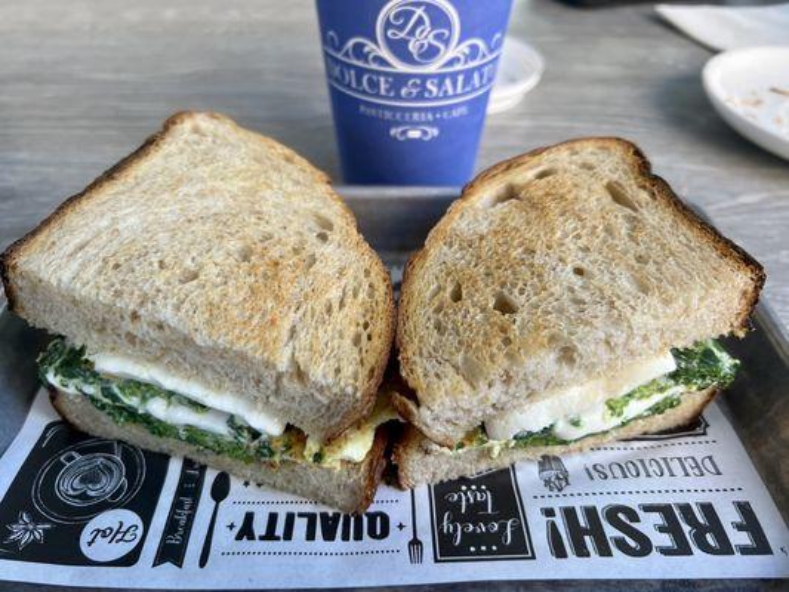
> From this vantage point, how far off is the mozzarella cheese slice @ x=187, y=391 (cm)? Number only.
27.4
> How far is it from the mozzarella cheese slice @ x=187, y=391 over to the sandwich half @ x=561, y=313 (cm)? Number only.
10.8
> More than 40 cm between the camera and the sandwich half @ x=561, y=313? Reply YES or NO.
NO
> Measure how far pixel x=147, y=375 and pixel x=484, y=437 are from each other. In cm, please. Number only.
9.8
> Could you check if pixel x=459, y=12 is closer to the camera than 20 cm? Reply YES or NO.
NO
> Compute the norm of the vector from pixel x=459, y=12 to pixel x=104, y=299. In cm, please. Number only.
14.0
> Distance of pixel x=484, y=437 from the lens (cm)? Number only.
27.7
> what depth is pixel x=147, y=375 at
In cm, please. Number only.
27.6
